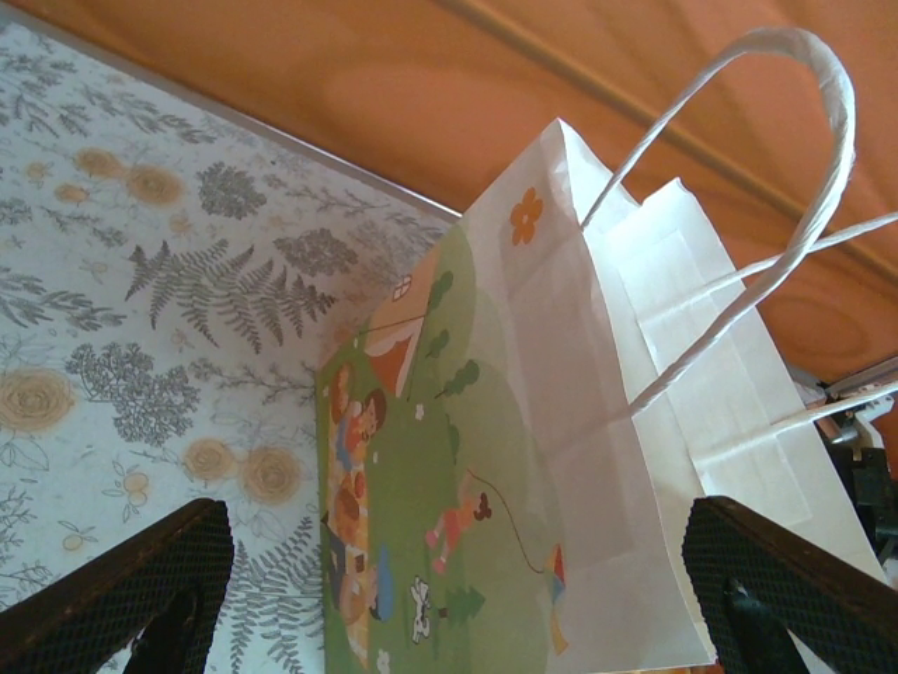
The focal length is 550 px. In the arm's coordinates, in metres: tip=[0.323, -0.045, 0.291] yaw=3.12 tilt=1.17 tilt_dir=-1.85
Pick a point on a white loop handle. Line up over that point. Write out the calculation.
White loop handle: pixel (796, 42)
Where the gripper would land: (193, 667)
Gap right in the image ≈ 0.035 m
Gap up in the image ≈ 0.079 m
Image right, in the arm's axes = (cos(yaw), sin(yaw)) = (cos(3.12), sin(3.12)) = (-1.000, 0.022)
Image up, in the arm's axes = (-sin(yaw), cos(yaw)) = (-0.022, -1.000)
Move = gap right × image right + gap up × image up = 0.035 × (-1.000, 0.022) + 0.079 × (-0.022, -1.000) = (-0.037, -0.078) m
Goal = tip + move = (0.323, -0.045) + (-0.037, -0.078) = (0.286, -0.123) m
Length of the move = √((-0.037)² + (-0.078)²) = 0.086 m
Already lined up (within 0.02 m)? 0.086 ≥ 0.02, so no
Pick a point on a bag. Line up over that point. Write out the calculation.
Bag: pixel (497, 480)
Where the gripper would land: (193, 667)
Gap right in the image ≈ 0.073 m
Gap up in the image ≈ 0.055 m
Image right, in the arm's axes = (cos(yaw), sin(yaw)) = (cos(3.12), sin(3.12)) = (-1.000, 0.022)
Image up, in the arm's axes = (-sin(yaw), cos(yaw)) = (-0.022, -1.000)
Move = gap right × image right + gap up × image up = 0.073 × (-1.000, 0.022) + 0.055 × (-0.022, -1.000) = (-0.074, -0.053) m
Goal = tip + move = (0.323, -0.045) + (-0.074, -0.053) = (0.249, -0.098) m
Length of the move = √((-0.074)² + (-0.053)²) = 0.091 m
Already lined up (within 0.02 m)? 0.091 ≥ 0.02, so no
